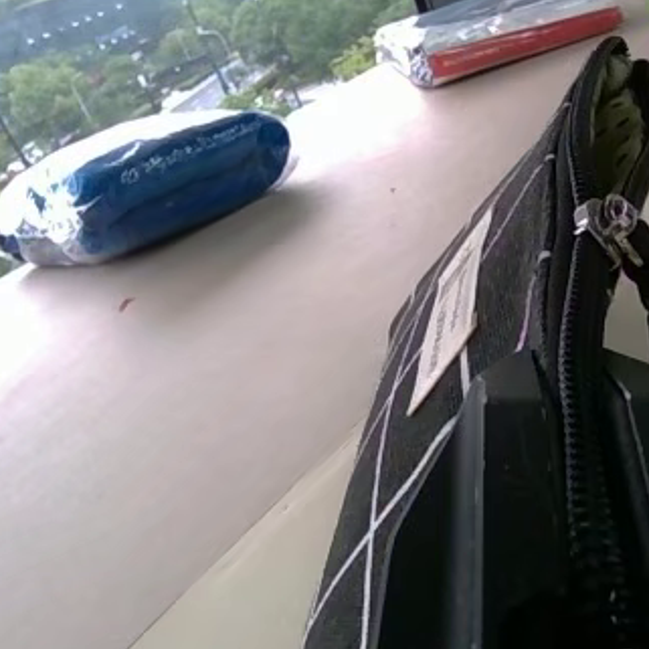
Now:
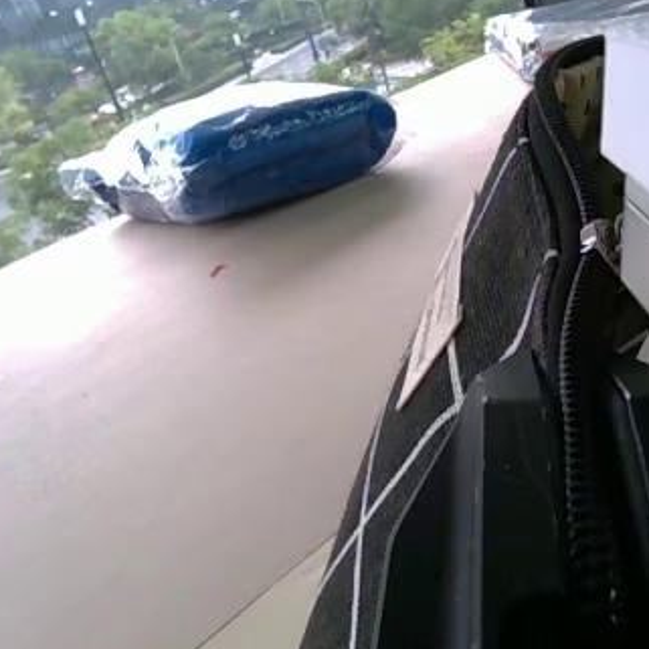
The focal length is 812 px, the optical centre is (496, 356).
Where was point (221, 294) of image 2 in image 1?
[129, 325]
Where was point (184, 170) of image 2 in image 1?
[79, 210]
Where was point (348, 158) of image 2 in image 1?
[245, 180]
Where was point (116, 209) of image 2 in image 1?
[19, 259]
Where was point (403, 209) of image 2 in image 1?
[303, 222]
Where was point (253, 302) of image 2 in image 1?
[162, 328]
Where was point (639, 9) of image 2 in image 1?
[518, 4]
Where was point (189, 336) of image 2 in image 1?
[100, 370]
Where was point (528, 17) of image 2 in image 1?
[414, 23]
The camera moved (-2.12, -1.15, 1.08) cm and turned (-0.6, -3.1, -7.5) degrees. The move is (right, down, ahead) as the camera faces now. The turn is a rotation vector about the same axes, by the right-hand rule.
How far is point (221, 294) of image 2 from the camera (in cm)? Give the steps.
In image 1: (129, 325)
Lens distortion: small
Without the rotation = (129, 325) rotated by (0.6, 3.1, 7.5) degrees = (188, 273)
Shift in x = 188 - 221 = -33 px
Pixels from centre = 188 - 496 = -308 px
Depth = (focal length · move right - pixels from centre · move ahead) / shift = (812 · (-2.12) - (-308) · 1.08) / (-33) = (-1721.44 - (-332.64)) / (-33) = -1388.8 / (-33) = 42.1 cm
